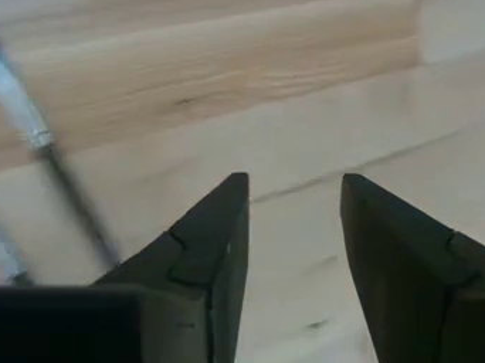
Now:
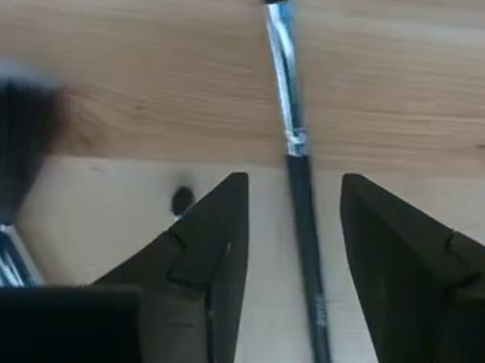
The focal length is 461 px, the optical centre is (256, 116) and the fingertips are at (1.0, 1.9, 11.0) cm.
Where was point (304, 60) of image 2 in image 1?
[26, 85]
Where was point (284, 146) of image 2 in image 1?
[31, 146]
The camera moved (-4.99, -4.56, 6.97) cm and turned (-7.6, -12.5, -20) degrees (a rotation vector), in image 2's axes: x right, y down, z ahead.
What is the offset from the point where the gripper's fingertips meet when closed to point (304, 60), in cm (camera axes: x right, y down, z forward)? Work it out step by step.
Same point in image 1: (26, 85)
Lens distortion: small
Corrected for the turn = (26, 85) rotated by (7.6, 12.5, 20) degrees = (168, -29)
Shift in x = 168 - 304 = -136 px
Pixels from centre = 168 - 256 = -88 px
Depth = (focal length · move right - pixels from centre · move ahead) / shift = (461 · (-4.99) - (-88) · 6.97) / (-136) = (-2300.39 - (-613.36)) / (-136) = -1687.03 / (-136) = 12.4 cm
Right of the camera = (x - centre x) · depth / focal length = (304 - 256) · 12.4 / 461 = 1.3 cm
Down from the camera = (y - centre y) · depth / focal length = (60 - 116) · 12.4 / 461 = -1.5 cm
From the fingertips = (right, down, depth) - fingertips = (1.3, -1.5, 12.4) - (1.0, 1.9, 11.0) = (0.3, -3.4, 1.4) cm
Between the fingers? no
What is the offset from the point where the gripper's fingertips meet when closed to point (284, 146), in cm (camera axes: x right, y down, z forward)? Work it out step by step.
Same point in image 1: (31, 146)
Lens distortion: small
Corrected for the turn = (31, 146) rotated by (7.6, 12.5, 20) degrees = (155, 29)
Shift in x = 155 - 284 = -129 px
Pixels from centre = 155 - 256 = -101 px
Depth = (focal length · move right - pixels from centre · move ahead) / shift = (461 · (-4.99) - (-101) · 6.97) / (-129) = (-2300.39 - (-703.97)) / (-129) = -1596.42 / (-129) = 12.4 cm
Right of the camera = (x - centre x) · depth / focal length = (284 - 256) · 12.4 / 461 = 0.8 cm
Down from the camera = (y - centre y) · depth / focal length = (146 - 116) · 12.4 / 461 = 0.8 cm
From the fingertips = (right, down, depth) - fingertips = (0.8, 0.8, 12.4) - (1.0, 1.9, 11.0) = (-0.2, -1.1, 1.4) cm
Between the fingers? no
